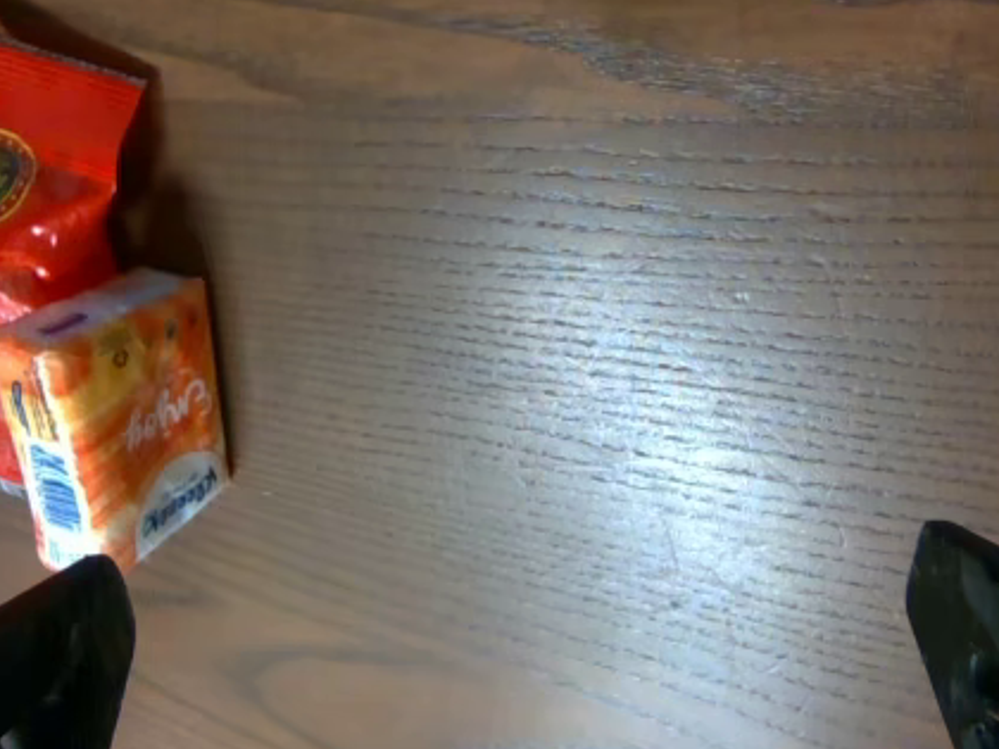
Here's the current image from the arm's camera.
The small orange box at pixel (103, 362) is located 14 centimetres from the end effector's fingertips.
